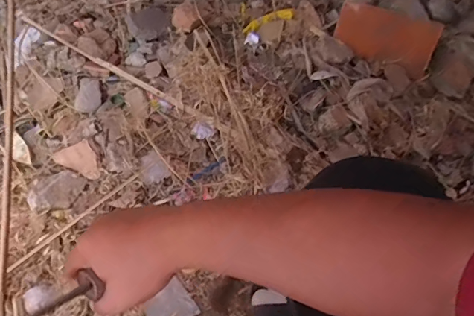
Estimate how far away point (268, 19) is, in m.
1.021
